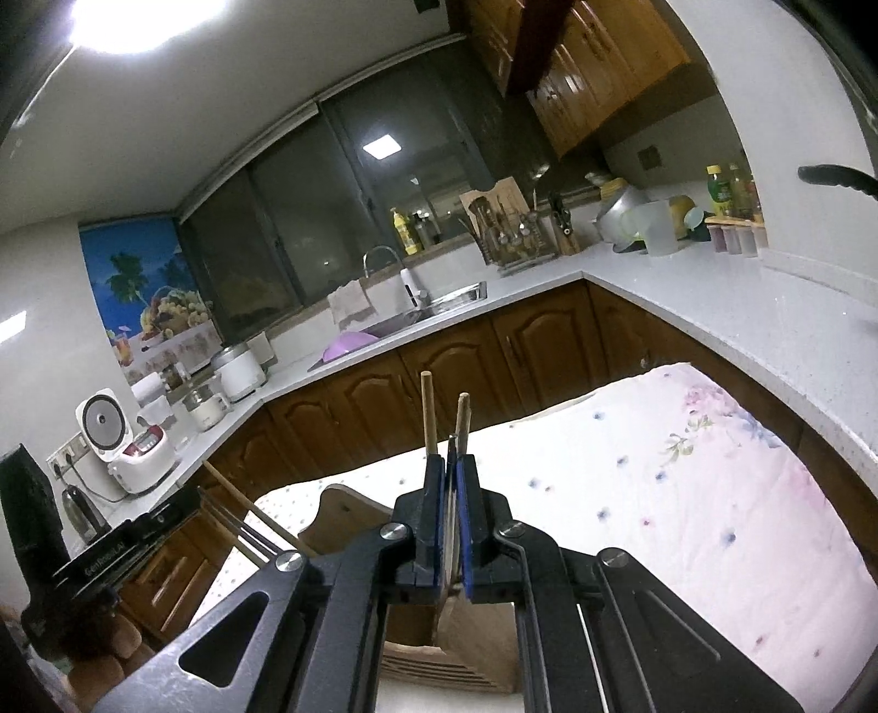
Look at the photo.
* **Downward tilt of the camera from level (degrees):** 19 deg
